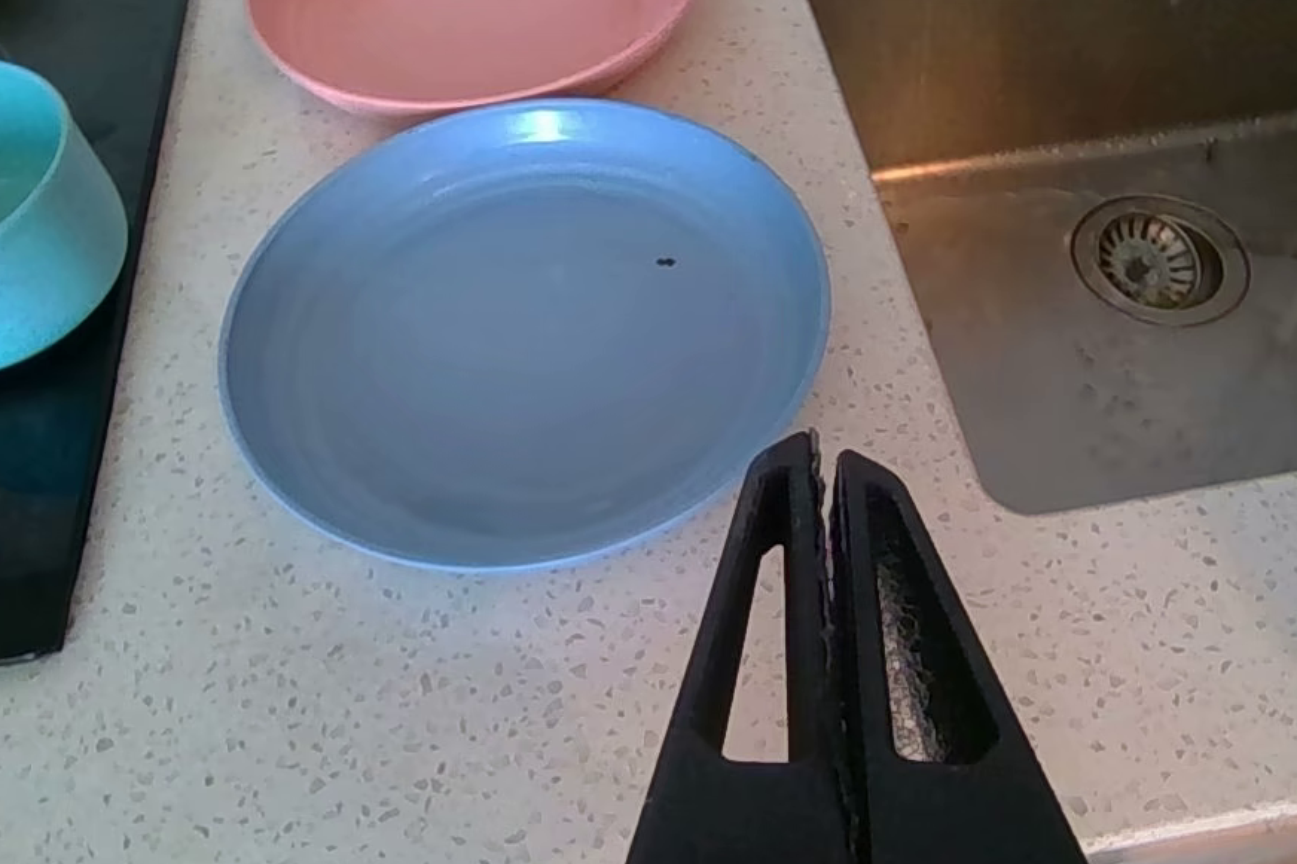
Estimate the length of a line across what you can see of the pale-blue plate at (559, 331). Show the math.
True size ≈ 19.9 cm
Edges: (220, 374), (829, 298)
Size in the image = √((829 - 220)² + (374 - 298)²) = 614 px
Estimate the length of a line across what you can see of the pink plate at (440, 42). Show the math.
True size ≈ 16.7 cm
Edges: (258, 42), (667, 42)
Size in the image = 667 - 258 = 409 px
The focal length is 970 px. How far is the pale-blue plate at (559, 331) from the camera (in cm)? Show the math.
Depth = focal length · true size / size in the image = 970 · 19.9 / 614 = 31.4 cm
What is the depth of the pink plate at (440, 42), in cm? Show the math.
Depth = focal length · true size / size in the image = 970 · 16.7 / 409 = 39.6 cm
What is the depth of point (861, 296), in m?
0.354
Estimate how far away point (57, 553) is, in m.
0.307
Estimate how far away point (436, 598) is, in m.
0.299
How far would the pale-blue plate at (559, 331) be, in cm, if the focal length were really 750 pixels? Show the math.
Depth = focal length · true size / size in the image = 750 · 19.9 / 614 = 24.3 cm
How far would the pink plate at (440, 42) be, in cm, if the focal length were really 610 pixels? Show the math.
Depth = focal length · true size / size in the image = 610 · 16.7 / 409 = 24.9 cm
